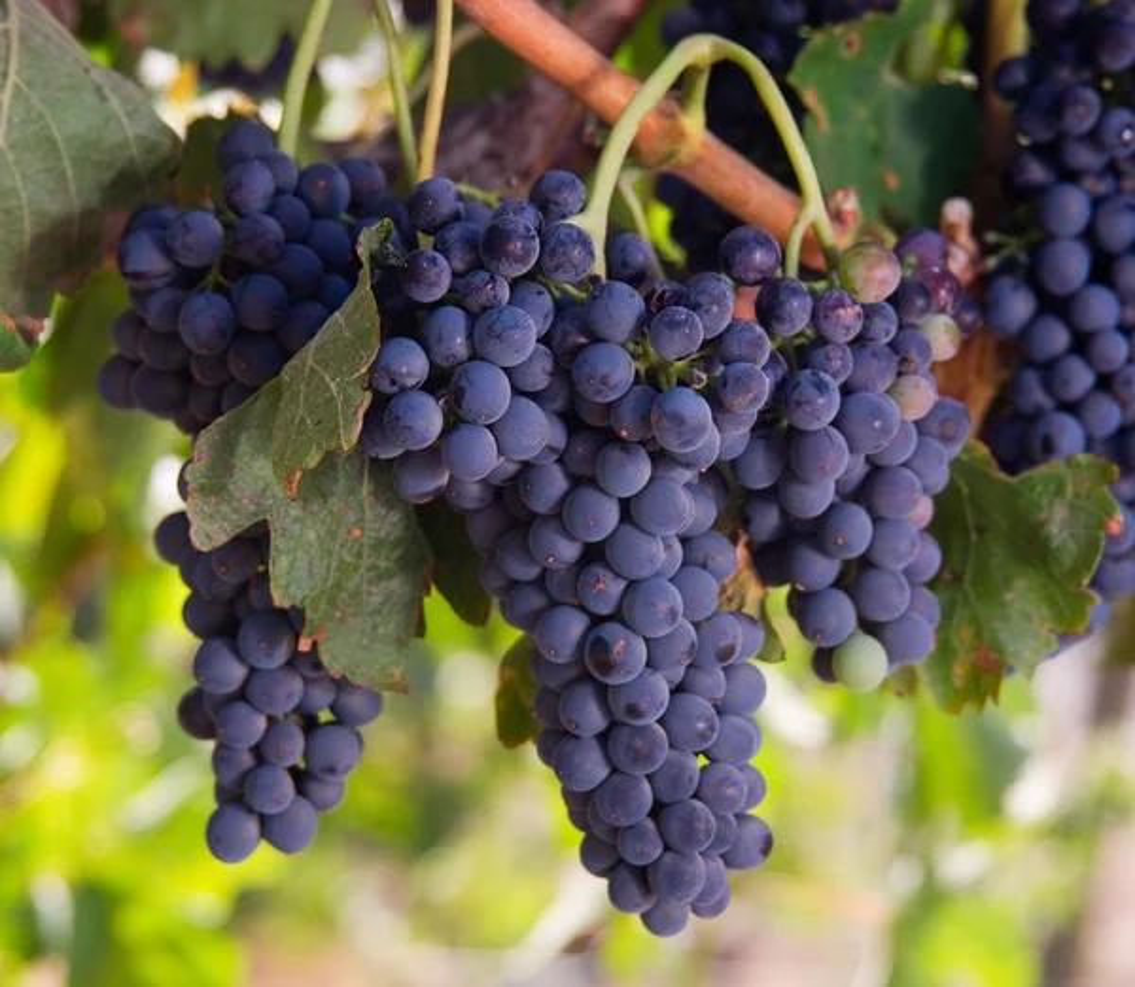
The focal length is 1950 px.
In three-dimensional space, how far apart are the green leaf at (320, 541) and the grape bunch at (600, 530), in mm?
75 millimetres

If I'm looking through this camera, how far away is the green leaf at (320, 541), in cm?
46 centimetres

